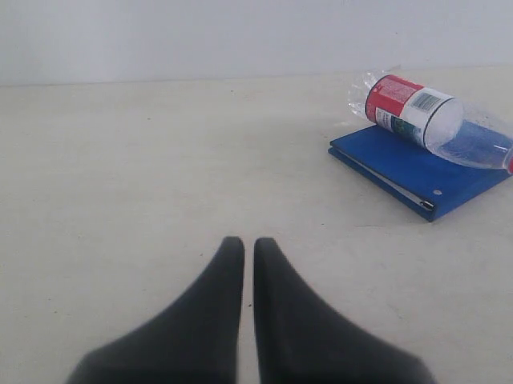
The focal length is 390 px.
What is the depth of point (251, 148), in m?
0.474
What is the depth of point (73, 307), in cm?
28.9
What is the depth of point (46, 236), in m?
0.346
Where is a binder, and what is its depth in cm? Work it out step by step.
Pixel: (401, 164)
Edge pixels: (329, 147), (472, 198)
Size in pixels = sqrt((472 - 329)**2 + (198 - 147)**2) = 152 px
Physical size ~ 15.4 cm
Depth = focal length * physical size / size in pixels = 390 * 15.4 / 152 = 39.5 cm
